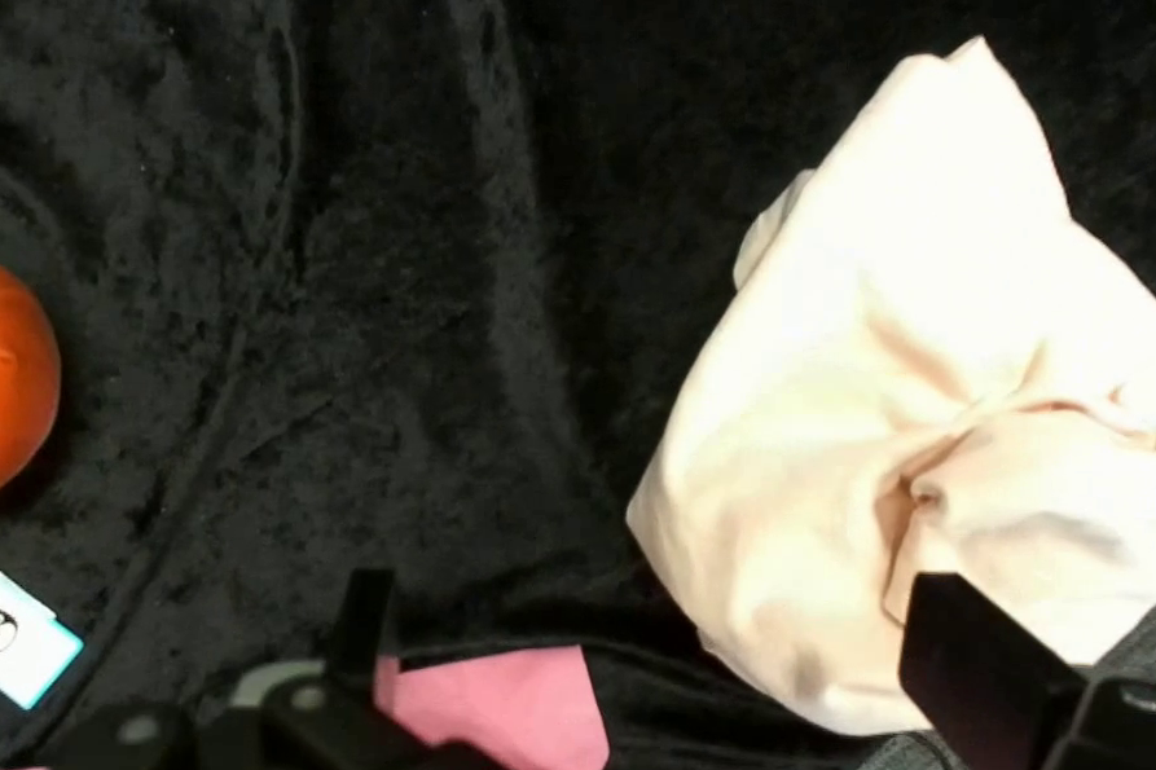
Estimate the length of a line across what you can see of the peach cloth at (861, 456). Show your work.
True size ~ 18.7 cm
Edges: (668, 591), (1131, 270)
Size in the image = sqrt((1131 - 668)**2 + (591 - 270)**2) = 563 px
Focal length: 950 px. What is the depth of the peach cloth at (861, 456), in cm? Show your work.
Distance = focal length * true size / size in the image = 950 * 18.7 / 563 = 31.6 cm
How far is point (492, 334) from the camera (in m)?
0.339
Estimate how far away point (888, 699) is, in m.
0.286
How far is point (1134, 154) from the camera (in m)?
0.348
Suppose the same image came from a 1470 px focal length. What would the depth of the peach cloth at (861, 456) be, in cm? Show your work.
Distance = focal length * true size / size in the image = 1470 * 18.7 / 563 = 48.8 cm
